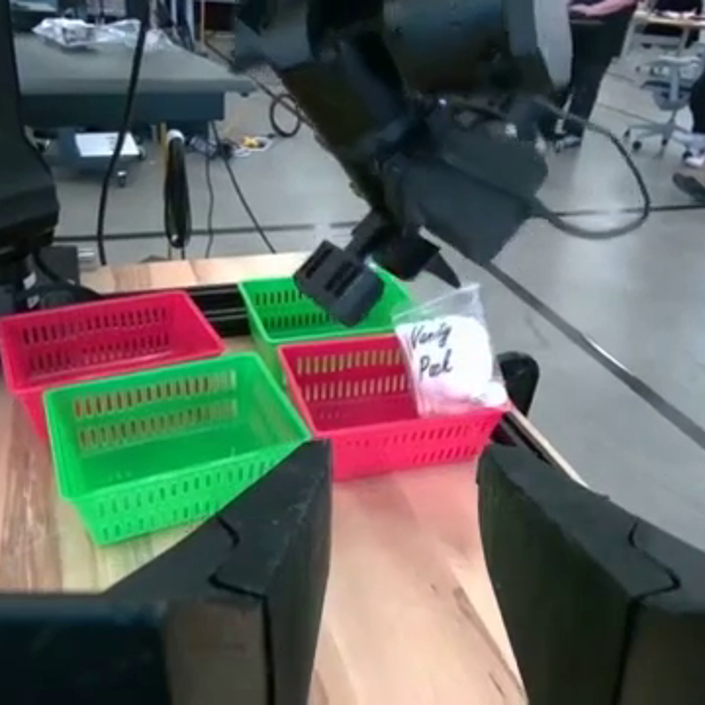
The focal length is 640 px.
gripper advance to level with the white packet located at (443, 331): 14 inches
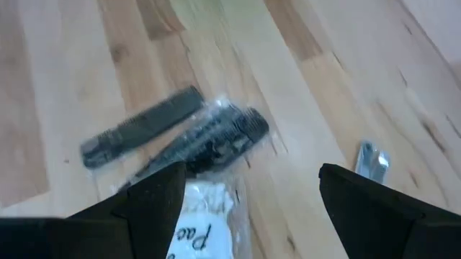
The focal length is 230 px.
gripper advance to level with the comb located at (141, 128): 5 inches
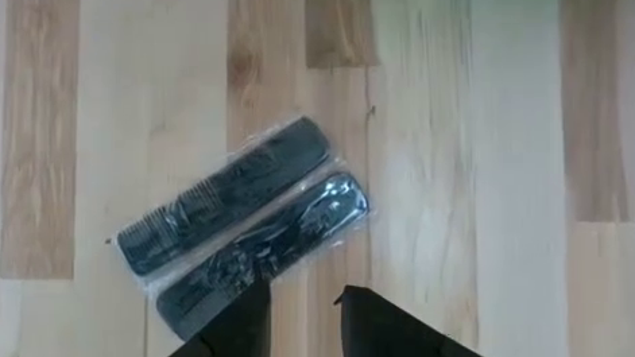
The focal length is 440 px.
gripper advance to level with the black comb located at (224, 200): 5 inches
